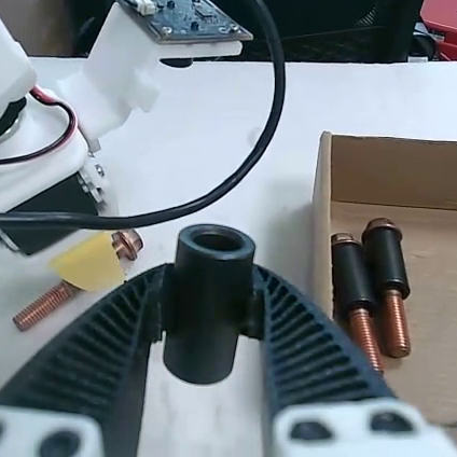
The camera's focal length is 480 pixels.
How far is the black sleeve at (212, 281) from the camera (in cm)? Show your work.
Physical size ≈ 4.5 cm
Edge pixels: (212, 224), (212, 384)
Apparent size = 384 - 224 = 160 px
Depth = focal length × physical size / apparent size = 480 × 4.5 / 160 = 13.5 cm
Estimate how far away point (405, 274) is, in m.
0.261
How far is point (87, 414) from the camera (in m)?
0.081
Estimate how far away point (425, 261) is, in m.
0.281
